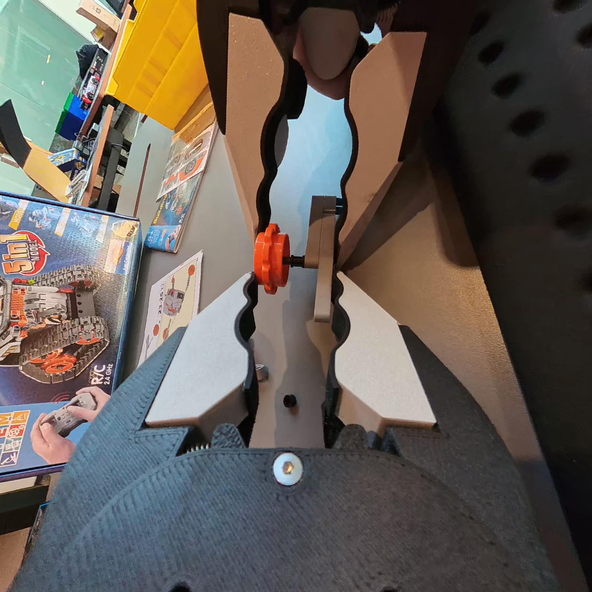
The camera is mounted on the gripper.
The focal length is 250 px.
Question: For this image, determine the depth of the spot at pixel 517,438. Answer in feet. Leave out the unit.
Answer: 0.3

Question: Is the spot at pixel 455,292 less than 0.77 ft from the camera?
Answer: yep

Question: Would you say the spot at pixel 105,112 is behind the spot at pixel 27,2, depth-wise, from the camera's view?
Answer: nope

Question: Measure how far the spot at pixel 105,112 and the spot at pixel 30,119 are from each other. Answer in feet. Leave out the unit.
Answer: 10.4

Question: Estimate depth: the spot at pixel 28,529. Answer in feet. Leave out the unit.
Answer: 10.3

